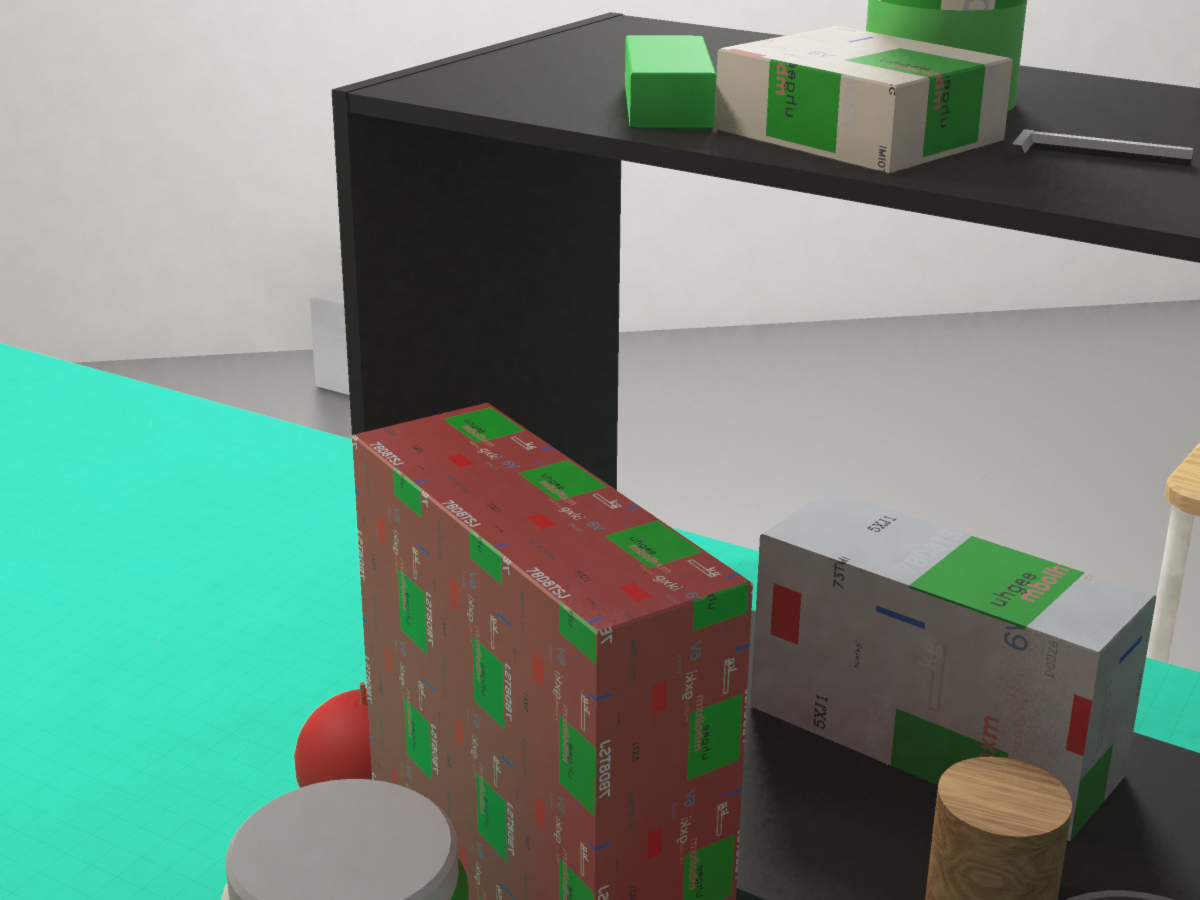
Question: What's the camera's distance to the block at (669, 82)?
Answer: 60.3 centimeters

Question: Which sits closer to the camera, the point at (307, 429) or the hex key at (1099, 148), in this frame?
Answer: The hex key at (1099, 148)

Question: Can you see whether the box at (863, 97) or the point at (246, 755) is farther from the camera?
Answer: The point at (246, 755)

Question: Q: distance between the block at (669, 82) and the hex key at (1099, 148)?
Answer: 15.3 centimeters

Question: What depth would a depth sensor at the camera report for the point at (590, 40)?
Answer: 75.8 centimeters

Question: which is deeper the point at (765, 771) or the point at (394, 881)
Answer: The point at (765, 771)

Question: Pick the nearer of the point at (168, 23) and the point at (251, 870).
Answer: The point at (251, 870)

